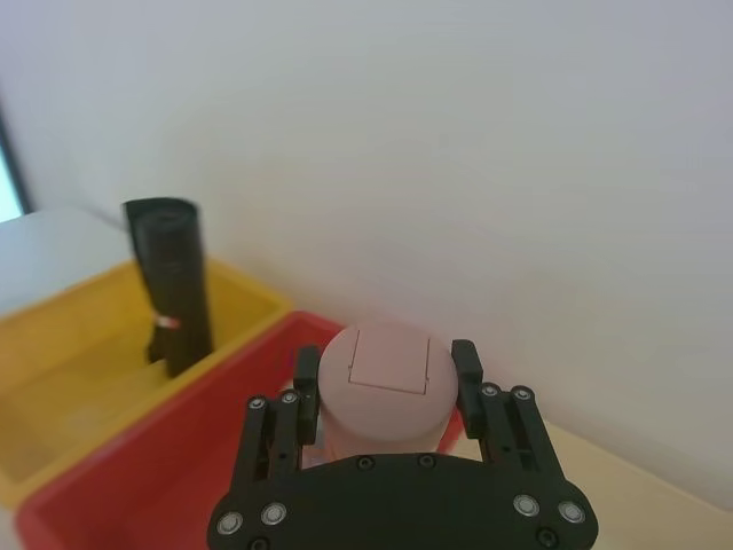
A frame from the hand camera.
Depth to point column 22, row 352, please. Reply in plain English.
From where the picture was taken, point column 22, row 352 is about 15.0 in away.
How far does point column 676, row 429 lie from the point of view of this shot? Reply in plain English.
The distance from the camera to point column 676, row 429 comes out to 11.7 in.
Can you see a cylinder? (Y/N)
Y.
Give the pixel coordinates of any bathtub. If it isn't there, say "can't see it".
can't see it
